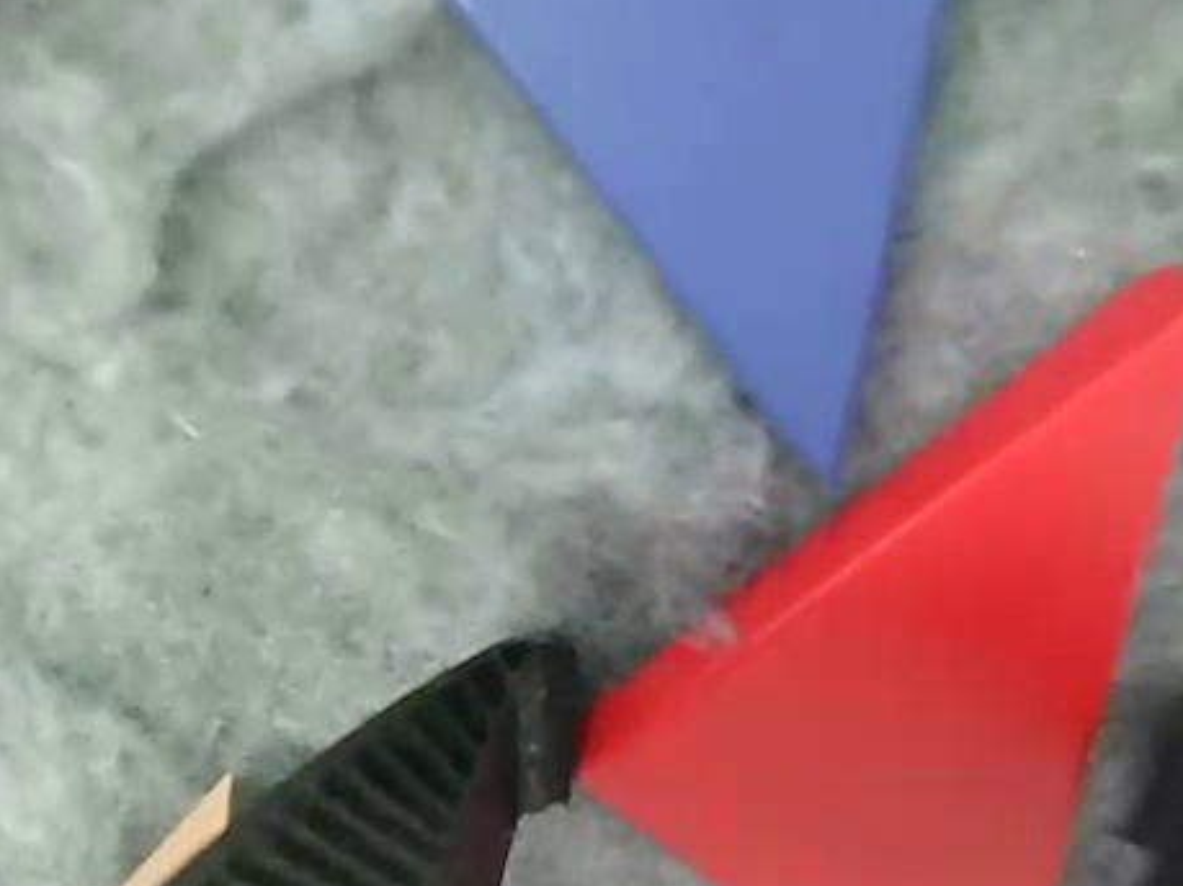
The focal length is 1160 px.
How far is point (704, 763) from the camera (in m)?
0.11
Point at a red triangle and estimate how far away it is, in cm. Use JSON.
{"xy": [862, 758], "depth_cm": 10.9}
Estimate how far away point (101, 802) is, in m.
0.12
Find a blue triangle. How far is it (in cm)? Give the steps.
Pixel: (712, 21)
Endpoints: (524, 90), (908, 169)
Apparent span = √((908 − 524)² + (169 − 90)²) = 392 px
True span ≈ 2.8 cm
Distance = focal length × true span ÷ apparent span = 1160 × 2.8 ÷ 392 = 8.3 cm
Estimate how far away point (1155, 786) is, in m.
0.10
